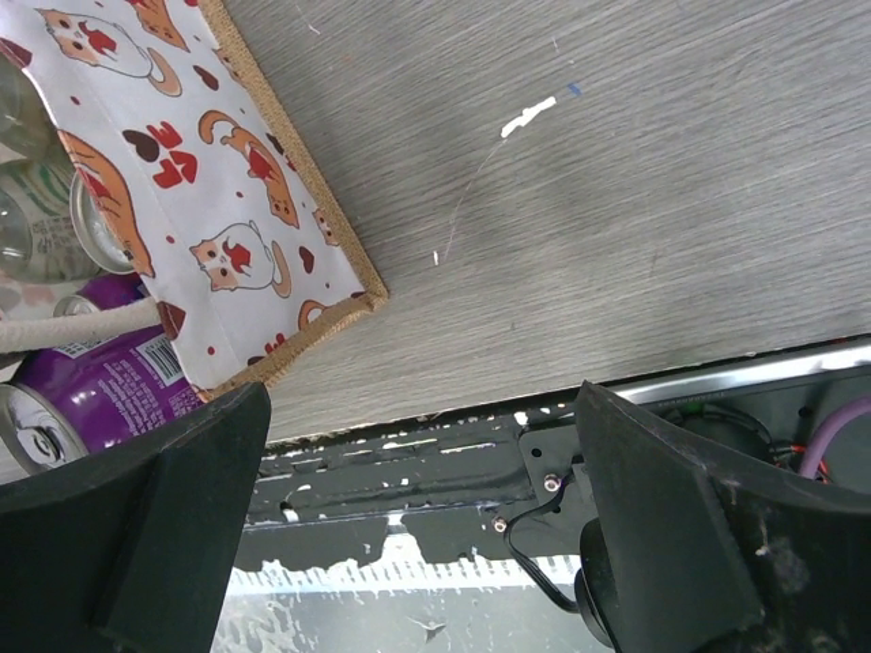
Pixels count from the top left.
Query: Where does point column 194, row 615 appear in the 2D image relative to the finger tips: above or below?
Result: Below.
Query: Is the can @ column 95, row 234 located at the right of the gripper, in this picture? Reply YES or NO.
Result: NO.
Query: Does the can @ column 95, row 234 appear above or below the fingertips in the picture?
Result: Above.
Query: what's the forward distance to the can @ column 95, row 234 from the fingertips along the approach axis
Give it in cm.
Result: ~11 cm.
